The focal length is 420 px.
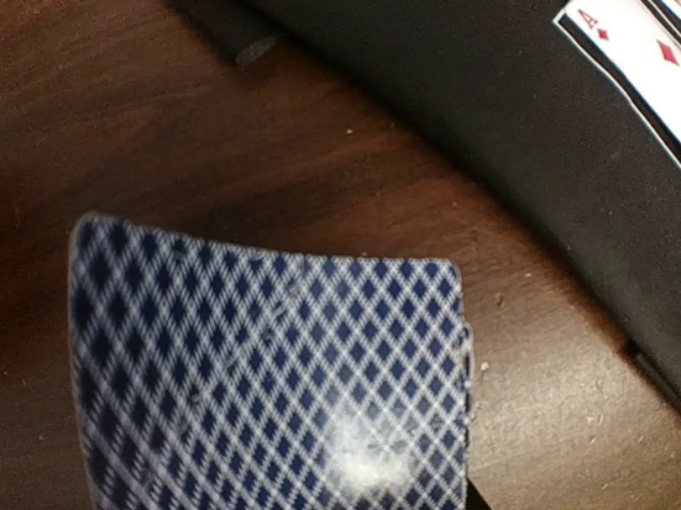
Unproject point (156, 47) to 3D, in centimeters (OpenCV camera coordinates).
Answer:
(-6.4, -7.3, 12.3)

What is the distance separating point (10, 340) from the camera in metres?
0.113

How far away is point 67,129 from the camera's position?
12.0cm

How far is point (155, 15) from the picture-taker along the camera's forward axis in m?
0.124

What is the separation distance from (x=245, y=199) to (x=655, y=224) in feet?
0.462

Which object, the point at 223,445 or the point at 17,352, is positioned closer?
the point at 223,445

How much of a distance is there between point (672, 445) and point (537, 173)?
129 millimetres

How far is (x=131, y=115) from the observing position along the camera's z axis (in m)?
0.121

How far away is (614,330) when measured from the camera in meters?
0.123

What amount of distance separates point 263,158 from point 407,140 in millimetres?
44

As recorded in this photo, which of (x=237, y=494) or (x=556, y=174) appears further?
(x=556, y=174)

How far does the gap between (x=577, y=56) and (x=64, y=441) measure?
22.5 cm

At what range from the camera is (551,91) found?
117 millimetres

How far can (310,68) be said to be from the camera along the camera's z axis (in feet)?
0.410

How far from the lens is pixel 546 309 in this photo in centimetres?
12.2

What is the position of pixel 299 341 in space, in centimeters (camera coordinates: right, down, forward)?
(-0.6, 1.2, 5.5)

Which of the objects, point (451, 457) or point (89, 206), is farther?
point (89, 206)
